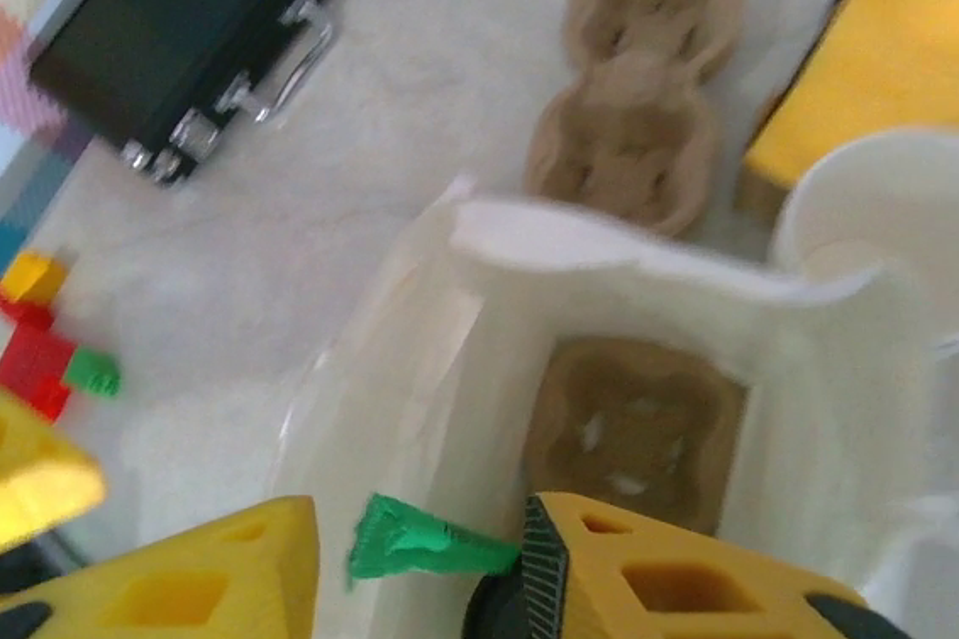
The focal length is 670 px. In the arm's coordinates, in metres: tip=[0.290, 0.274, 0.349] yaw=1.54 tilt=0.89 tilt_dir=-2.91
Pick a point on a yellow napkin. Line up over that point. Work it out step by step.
Yellow napkin: pixel (885, 66)
Going straight down, the gripper lands at: (595, 550)
Offset right in the image ≈ 0.192 m
Offset up in the image ≈ 0.253 m
Image right, in the arm's axes = (cos(yaw), sin(yaw)) = (cos(1.54), sin(1.54)) = (0.031, 1.000)
Image up, in the arm's axes = (-sin(yaw), cos(yaw)) = (-1.000, 0.031)
Move = offset right × image right + offset up × image up = 0.192 × (0.031, 1.000) + 0.253 × (-1.000, 0.031) = (-0.247, 0.200) m
New position = tip + move = (0.290, 0.274) + (-0.247, 0.200) = (0.043, 0.474) m
Length of the move = √((-0.247)² + 0.200²) = 0.318 m
Lined up already (within 0.02 m)? 0.318 ≥ 0.02, so no
